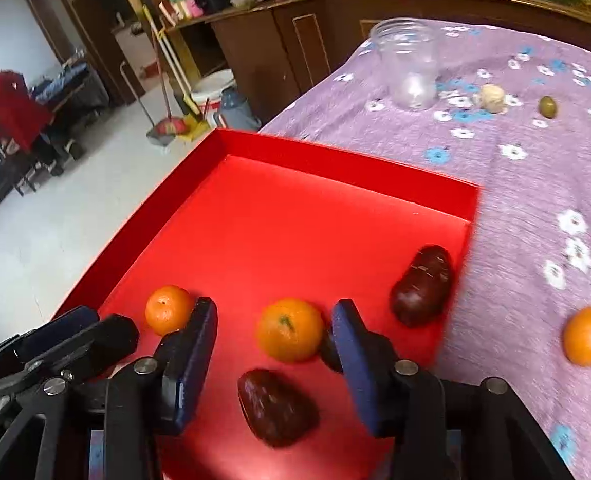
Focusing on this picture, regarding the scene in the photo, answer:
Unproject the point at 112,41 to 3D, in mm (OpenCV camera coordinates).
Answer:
(-2003, -2188, 2545)

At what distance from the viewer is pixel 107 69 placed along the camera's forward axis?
8.618 ft

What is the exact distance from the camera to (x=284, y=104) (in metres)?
1.531

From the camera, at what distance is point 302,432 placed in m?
0.134

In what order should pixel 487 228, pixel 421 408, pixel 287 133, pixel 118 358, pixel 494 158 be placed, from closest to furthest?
pixel 421 408
pixel 118 358
pixel 487 228
pixel 494 158
pixel 287 133

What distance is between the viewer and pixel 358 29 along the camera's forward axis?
1.110 metres

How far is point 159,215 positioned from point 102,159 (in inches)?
104.14

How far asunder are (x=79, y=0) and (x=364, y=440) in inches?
153.11

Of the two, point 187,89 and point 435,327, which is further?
point 187,89

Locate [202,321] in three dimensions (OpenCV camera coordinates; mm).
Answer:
(-30, 27, 99)

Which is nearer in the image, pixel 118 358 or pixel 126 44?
pixel 118 358

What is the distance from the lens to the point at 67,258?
161.3 cm

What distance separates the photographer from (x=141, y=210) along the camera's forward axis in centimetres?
23.5

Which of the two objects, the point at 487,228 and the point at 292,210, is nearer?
the point at 487,228

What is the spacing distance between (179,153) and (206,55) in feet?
2.267

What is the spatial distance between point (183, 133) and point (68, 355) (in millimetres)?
2176

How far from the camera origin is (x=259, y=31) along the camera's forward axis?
1201 millimetres

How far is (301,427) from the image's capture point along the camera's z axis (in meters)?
0.133

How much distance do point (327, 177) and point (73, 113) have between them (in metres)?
4.074

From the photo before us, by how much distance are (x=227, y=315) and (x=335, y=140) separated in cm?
19.4

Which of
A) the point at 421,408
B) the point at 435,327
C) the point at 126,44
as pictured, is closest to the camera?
the point at 421,408

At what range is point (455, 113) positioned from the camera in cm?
27.9

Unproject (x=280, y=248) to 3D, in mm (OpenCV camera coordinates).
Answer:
(-10, 6, 223)
